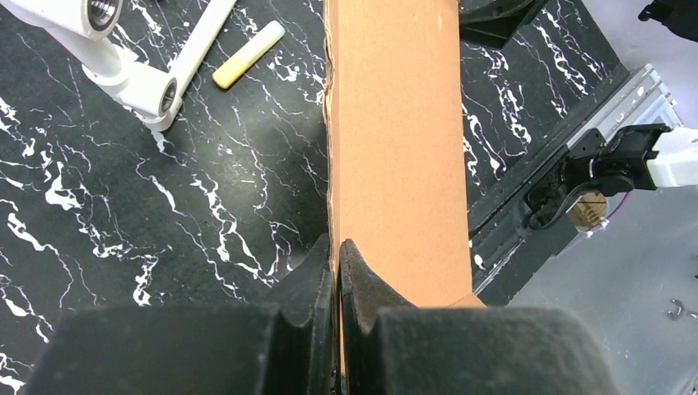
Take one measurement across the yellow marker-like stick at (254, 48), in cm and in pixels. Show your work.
Real size ≈ 12.0 cm
Opposite edges: (216, 84), (280, 24)
Apparent size = √((280 − 216)² + (84 − 24)²) = 88 px
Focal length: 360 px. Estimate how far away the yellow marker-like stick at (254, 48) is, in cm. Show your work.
Depth = focal length × real size ÷ apparent size = 360 × 12.0 ÷ 88 = 49.1 cm
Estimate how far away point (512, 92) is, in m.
0.59
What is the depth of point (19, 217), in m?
0.40
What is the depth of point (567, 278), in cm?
59.3
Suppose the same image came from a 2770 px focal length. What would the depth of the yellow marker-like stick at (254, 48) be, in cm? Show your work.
Depth = focal length × real size ÷ apparent size = 2770 × 12.0 ÷ 88 = 377.7 cm
